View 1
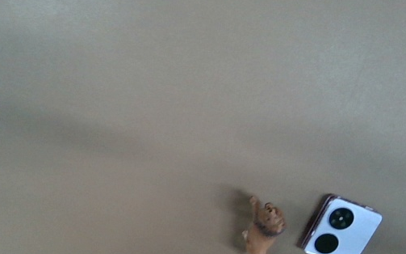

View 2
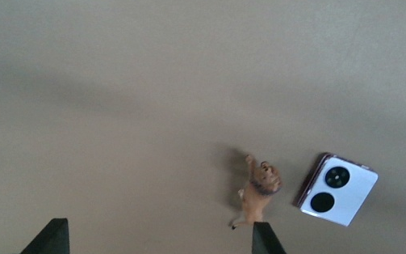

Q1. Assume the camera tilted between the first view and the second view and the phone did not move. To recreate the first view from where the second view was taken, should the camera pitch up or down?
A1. up

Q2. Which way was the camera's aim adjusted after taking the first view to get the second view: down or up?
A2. down

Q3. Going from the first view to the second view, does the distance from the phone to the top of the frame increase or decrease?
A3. decrease

